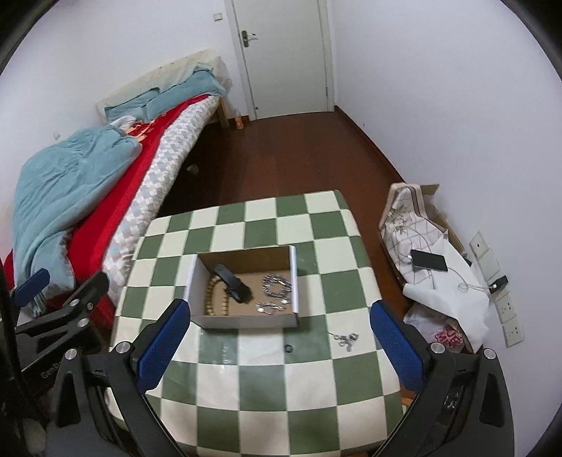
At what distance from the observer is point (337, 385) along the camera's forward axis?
0.266 metres

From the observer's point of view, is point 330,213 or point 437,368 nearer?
point 437,368

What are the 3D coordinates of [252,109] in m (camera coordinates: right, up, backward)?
(-0.287, 1.356, -1.965)

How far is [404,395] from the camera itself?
1.704 ft

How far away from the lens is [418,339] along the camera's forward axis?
0.068 metres

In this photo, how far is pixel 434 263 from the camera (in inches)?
23.88

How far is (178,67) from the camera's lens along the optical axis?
1.422 meters

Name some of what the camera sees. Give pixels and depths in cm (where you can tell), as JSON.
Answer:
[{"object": "bench", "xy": [316, 380], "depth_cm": 27.7}, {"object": "bed", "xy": [116, 183], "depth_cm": 66.4}, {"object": "box", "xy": [246, 322], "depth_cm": 31.2}, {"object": "blue blanket", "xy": [67, 176]}]

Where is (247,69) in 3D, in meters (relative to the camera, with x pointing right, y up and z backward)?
(-0.307, 1.639, -1.609)

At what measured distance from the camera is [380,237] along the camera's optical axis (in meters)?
0.820

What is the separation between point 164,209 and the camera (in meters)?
1.293

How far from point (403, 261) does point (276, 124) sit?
1802mm

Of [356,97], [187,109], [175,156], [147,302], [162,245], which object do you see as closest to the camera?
[147,302]

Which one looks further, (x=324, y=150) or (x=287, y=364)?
(x=324, y=150)

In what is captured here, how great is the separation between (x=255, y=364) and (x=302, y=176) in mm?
1179

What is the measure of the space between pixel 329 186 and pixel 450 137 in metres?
0.751

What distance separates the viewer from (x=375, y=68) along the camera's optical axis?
960 millimetres

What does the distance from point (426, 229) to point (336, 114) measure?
1809 mm
